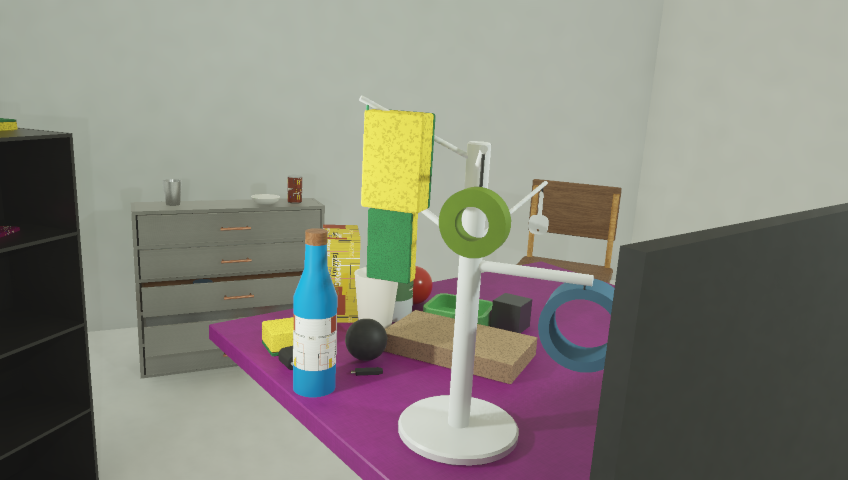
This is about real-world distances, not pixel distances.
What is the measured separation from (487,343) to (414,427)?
0.861ft

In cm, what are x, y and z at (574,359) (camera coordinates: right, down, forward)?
(17.6, 14.0, 74.6)

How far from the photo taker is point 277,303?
9.179ft

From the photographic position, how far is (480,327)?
1.092m

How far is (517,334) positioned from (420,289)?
24.8 centimetres

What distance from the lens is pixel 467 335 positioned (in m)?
0.773

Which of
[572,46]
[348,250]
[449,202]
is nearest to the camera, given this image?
[449,202]

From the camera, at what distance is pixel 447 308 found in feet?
4.141

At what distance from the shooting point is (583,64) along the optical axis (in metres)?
3.975

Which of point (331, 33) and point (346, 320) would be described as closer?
point (346, 320)

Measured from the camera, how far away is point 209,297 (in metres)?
2.667

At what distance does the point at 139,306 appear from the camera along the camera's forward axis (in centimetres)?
262.7

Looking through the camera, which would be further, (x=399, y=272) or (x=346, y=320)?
(x=346, y=320)

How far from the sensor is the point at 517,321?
1.147 m

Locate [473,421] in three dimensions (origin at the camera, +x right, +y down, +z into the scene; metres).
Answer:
(0.064, 0.233, 0.821)

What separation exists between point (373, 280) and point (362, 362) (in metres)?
0.141

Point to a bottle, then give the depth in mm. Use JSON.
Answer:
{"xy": [315, 321], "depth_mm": 862}

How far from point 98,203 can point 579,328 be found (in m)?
2.609
